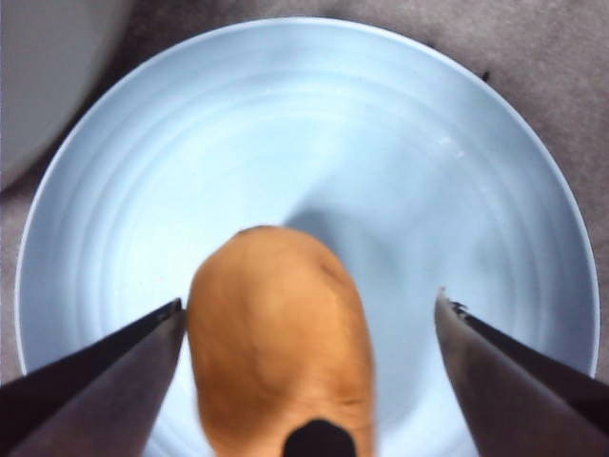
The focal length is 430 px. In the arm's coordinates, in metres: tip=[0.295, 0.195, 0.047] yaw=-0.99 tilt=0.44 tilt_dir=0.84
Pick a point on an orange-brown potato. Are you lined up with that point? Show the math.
Orange-brown potato: pixel (280, 342)
Going straight down, the gripper lands at: (311, 310)
Offset right in the picture ≈ -0.005 m
Offset up in the picture ≈ -0.006 m
Picture right, in the arm's axes = (cos(yaw), sin(yaw)) = (cos(-0.99), sin(-0.99)) = (0.549, -0.836)
Picture up, in the arm's axes = (-sin(yaw), cos(yaw)) = (0.836, 0.549)
Move = offset right × picture right + offset up × picture up = -0.005 × (0.549, -0.836) + (-0.006) × (0.836, 0.549) = (-0.008, 0.001) m
Target = tip + move = (0.295, 0.195) + (-0.008, 0.001) = (0.287, 0.196) m
Distance to move = √((-0.008)² + 0.001²) = 0.008 m
Lined up (within 0.02 m)? 0.008 < 0.02, so yes
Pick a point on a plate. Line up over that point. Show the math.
Plate: pixel (337, 130)
Going straight down, the gripper lands at: (311, 310)
Offset right in the picture ≈ 0.006 m
Offset up in the picture ≈ 0.064 m
Picture right, in the arm's axes = (cos(yaw), sin(yaw)) = (cos(-0.99), sin(-0.99)) = (0.549, -0.836)
Picture up, in the arm's axes = (-sin(yaw), cos(yaw)) = (0.836, 0.549)
Move = offset right × picture right + offset up × picture up = 0.006 × (0.549, -0.836) + 0.064 × (0.836, 0.549) = (0.057, 0.030) m
Target = tip + move = (0.295, 0.195) + (0.057, 0.030) = (0.352, 0.225) m
Distance to move = √(0.057² + 0.030²) = 0.064 m
Lined up before moving (within 0.02 m)? 0.064 ≥ 0.02, so no
